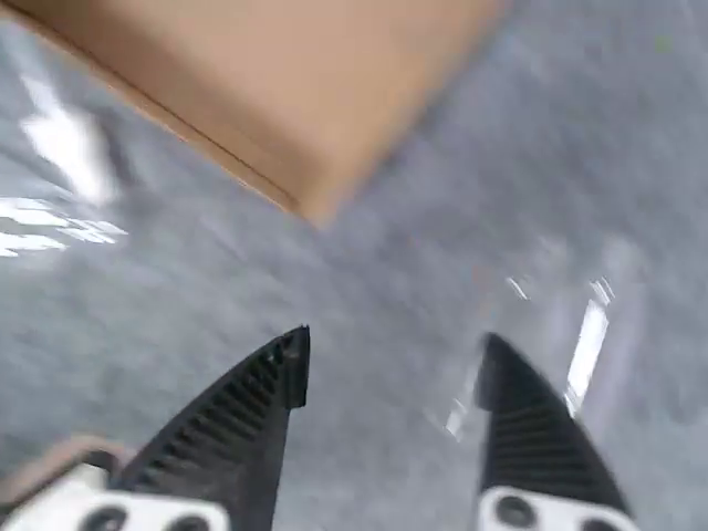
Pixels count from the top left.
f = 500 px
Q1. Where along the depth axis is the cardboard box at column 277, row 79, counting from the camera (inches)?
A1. 9.2 in

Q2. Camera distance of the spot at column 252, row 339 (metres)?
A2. 0.260 m

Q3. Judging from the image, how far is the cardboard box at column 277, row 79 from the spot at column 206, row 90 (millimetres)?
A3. 33 mm

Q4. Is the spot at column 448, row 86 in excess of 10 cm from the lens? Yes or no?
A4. yes

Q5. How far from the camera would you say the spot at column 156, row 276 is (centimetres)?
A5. 24.6 cm

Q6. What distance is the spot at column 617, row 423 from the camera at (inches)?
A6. 11.7 in

